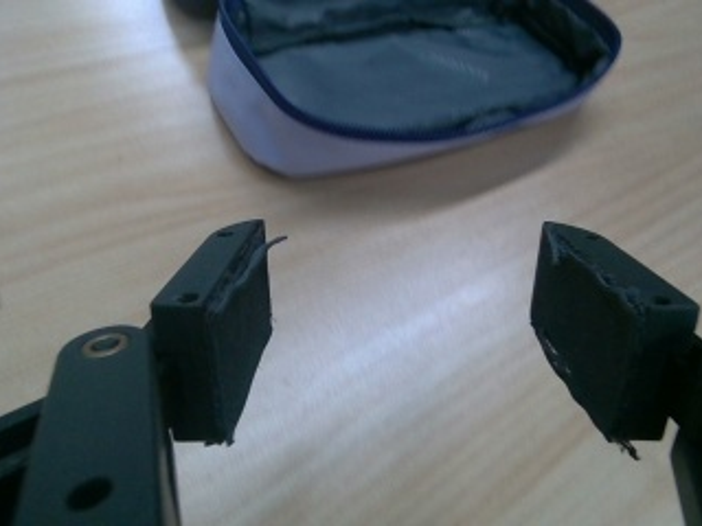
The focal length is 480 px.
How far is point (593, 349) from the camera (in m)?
0.09
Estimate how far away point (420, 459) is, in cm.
16.7
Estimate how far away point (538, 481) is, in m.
0.17
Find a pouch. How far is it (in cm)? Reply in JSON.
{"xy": [360, 82], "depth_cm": 25.6}
